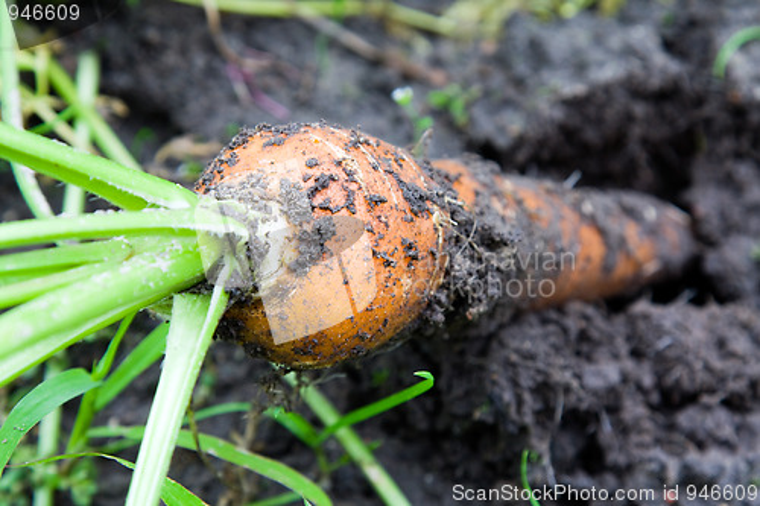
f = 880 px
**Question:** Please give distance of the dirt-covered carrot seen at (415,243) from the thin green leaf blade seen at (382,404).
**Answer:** I get 4.6 cm.

